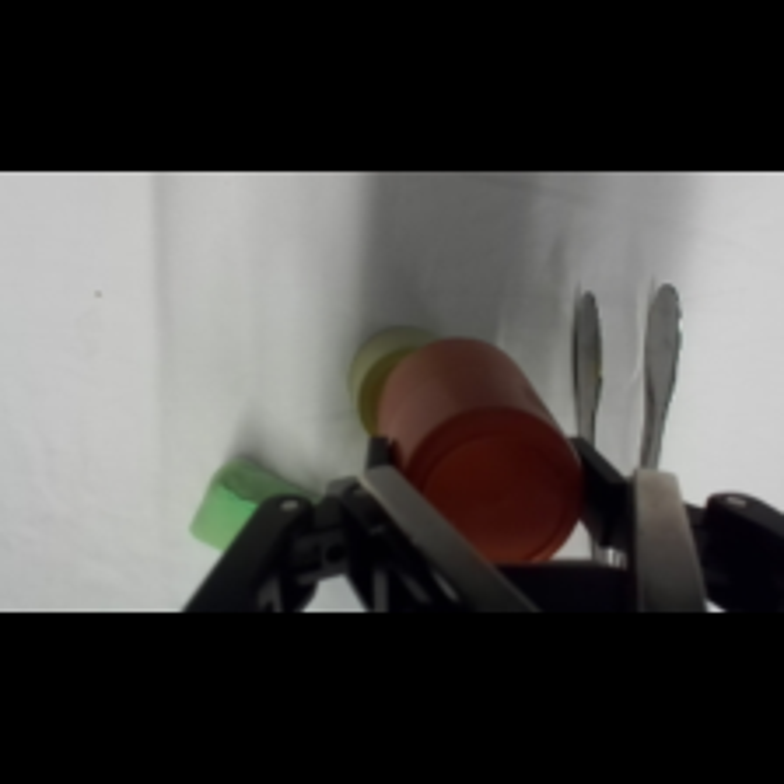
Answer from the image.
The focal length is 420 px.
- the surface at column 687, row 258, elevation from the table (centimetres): 0.0
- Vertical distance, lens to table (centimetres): 30.0
